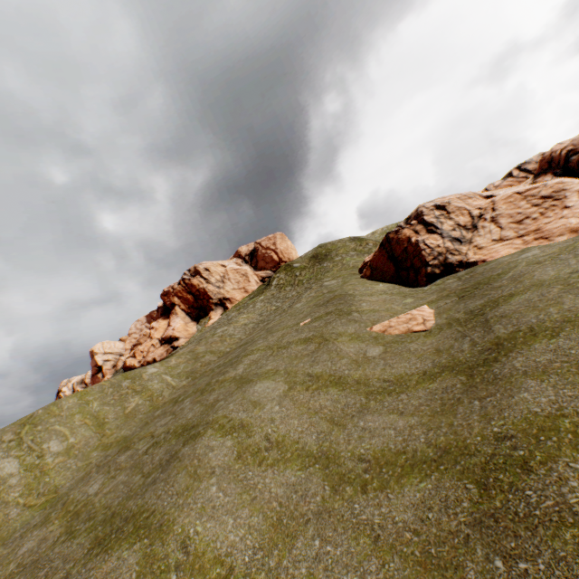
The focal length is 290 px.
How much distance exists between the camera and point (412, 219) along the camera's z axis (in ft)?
79.3

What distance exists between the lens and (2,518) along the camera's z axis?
471 inches

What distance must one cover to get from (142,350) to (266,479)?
142ft

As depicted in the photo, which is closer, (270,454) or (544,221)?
(270,454)

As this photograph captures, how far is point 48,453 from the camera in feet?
50.0

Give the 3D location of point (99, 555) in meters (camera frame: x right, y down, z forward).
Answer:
(-4.62, 6.46, 7.02)

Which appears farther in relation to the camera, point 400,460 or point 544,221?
point 544,221

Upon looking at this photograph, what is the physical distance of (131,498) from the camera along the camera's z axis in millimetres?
8961

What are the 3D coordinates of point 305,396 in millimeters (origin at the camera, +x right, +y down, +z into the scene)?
(572, 3871, 10453)

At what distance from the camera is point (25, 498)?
42.2 feet

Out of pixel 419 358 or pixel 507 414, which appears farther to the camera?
pixel 419 358

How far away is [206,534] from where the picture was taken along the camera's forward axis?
6297 millimetres

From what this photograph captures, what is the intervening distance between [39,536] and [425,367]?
14345 millimetres

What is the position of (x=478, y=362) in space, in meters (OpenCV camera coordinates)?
(5.05, 1.95, 7.75)

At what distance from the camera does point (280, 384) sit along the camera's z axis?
464 inches

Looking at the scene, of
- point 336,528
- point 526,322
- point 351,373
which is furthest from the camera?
point 351,373

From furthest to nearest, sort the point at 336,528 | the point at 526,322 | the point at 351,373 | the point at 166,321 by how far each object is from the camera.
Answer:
the point at 166,321 > the point at 351,373 > the point at 526,322 > the point at 336,528

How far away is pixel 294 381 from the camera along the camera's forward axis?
1164cm

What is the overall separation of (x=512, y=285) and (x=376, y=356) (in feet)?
18.7

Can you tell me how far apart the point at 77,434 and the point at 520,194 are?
30.3 meters

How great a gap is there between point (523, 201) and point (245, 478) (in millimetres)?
21029

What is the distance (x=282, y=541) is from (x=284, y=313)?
2192cm

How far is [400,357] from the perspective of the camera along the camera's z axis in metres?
10.7
